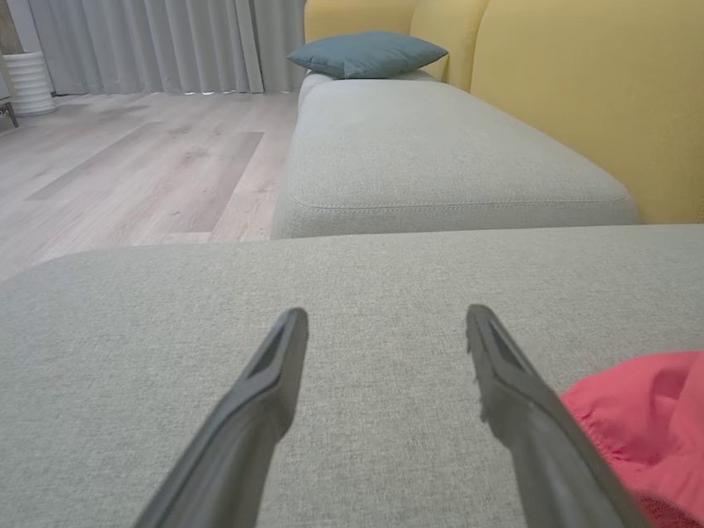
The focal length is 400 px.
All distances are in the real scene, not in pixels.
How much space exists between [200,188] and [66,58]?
108.76 inches

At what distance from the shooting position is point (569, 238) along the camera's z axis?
1.230 feet

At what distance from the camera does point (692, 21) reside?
1.743ft

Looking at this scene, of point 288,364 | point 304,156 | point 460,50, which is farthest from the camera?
point 460,50

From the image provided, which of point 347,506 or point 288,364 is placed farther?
point 347,506

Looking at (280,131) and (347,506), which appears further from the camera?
(280,131)

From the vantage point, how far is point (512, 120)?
3.042 feet

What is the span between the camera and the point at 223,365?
239mm

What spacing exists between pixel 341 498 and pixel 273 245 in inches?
10.33

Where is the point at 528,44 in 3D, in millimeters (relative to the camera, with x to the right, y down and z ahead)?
(454, -565, 1018)

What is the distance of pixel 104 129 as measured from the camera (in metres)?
2.365

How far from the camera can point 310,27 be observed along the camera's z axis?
2.553 m

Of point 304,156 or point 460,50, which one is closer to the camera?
point 304,156

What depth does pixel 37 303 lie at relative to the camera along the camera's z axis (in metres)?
0.318

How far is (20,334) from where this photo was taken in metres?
0.282

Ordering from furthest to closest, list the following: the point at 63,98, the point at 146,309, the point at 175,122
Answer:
1. the point at 63,98
2. the point at 175,122
3. the point at 146,309

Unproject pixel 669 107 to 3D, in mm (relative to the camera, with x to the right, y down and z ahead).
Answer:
(479, -238, 570)

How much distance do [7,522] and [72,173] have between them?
1923 millimetres

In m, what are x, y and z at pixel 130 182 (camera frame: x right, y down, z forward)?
(-0.845, -0.311, 1.616)

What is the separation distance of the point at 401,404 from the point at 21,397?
21.3 centimetres

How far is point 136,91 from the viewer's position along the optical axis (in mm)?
3465

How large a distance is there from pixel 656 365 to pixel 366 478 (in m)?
0.135

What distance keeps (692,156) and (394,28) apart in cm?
233.8
